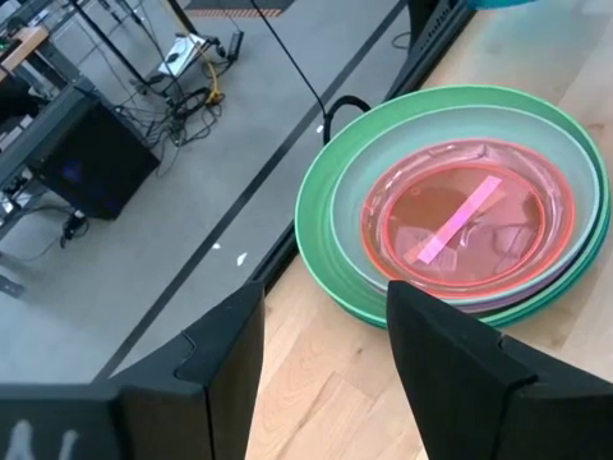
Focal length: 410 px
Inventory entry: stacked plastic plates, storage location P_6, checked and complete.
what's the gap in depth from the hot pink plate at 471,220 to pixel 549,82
0.112 m
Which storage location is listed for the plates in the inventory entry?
Location P_6
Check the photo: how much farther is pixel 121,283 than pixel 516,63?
1.477 m
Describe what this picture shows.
A black two-fingered gripper is held near a stack of colourful plates on a light wooden surface, with cables and equipment on the grey floor beyond.
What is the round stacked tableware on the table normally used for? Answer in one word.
Eating
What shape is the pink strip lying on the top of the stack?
It is a long, narrow rectangle.
